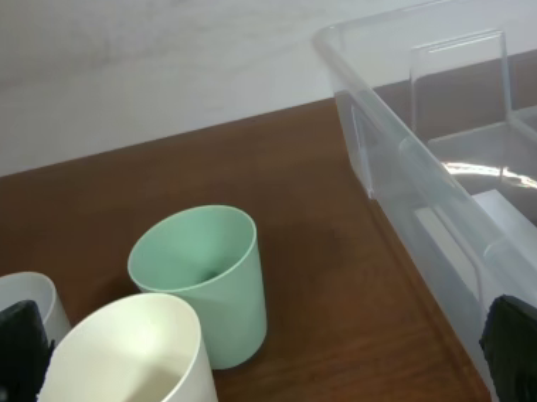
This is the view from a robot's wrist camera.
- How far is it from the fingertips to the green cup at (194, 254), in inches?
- The green cup at (194, 254) is 9.2 in away.
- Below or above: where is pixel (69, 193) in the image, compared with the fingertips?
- In the image, pixel (69, 193) is above the fingertips.
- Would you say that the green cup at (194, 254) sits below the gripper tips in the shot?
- No.
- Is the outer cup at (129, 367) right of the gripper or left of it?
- The outer cup at (129, 367)? left.
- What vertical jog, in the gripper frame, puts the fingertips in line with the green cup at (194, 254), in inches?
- Move the gripper 5.0 in down.
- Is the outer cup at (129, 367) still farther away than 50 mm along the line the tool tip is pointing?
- Yes.
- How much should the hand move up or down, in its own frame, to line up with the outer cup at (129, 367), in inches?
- Go 5.6 in down.
